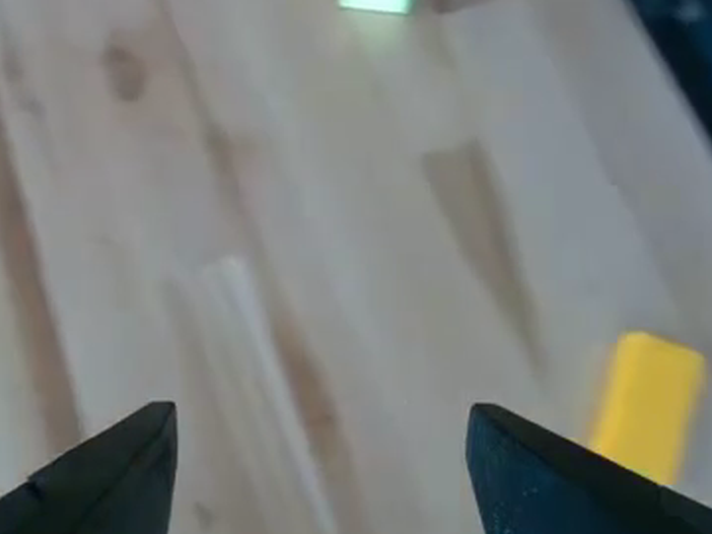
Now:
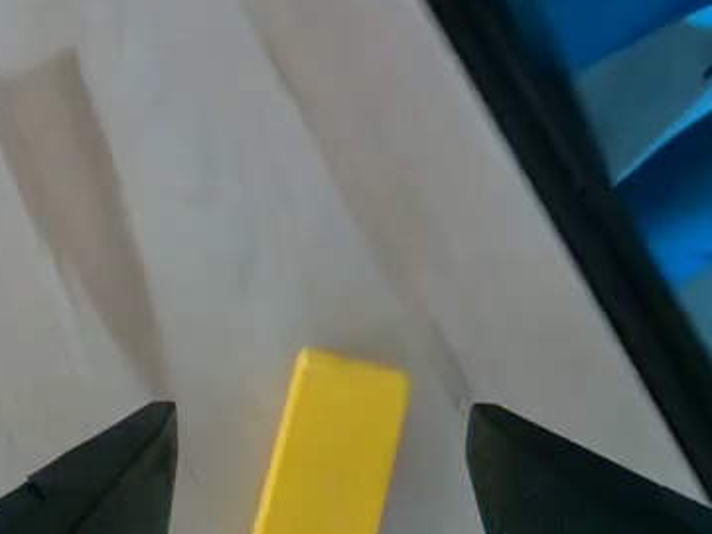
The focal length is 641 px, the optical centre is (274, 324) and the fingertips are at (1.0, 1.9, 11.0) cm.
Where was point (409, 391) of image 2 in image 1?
[697, 363]
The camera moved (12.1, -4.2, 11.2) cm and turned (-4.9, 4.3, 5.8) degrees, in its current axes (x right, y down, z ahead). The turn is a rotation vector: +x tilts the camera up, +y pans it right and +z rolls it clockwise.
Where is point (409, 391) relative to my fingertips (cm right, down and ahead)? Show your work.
Same point in image 1: (697, 363)
Lens distortion: small
Without the rotation = (697, 363) rotated by (4.9, -4.3, -5.8) degrees = (631, 269)
Disparity in x = 631 - 409 = 222 px
Pixels from centre = 631 - 274 = 357 px
Depth = (focal length · move right - pixels from centre · move ahead) / disparity = (641 · 12.1 - 357 · 11.2) / 222 = (7756.1 - 3998.4) / 222 = 3757.7 / 222 = 16.9 cm
Right of the camera = (x - centre x) · depth / focal length = (409 - 274) · 16.9 / 641 = 3.6 cm
Down from the camera = (y - centre y) · depth / focal length = (391 - 324) · 16.9 / 641 = 1.8 cm
From the fingertips = (right, down, depth) - fingertips = (3.6, 1.8, 16.9) - (1.0, 1.9, 11.0) = (2.6, -0.1, 5.9) cm
Between the fingers? no
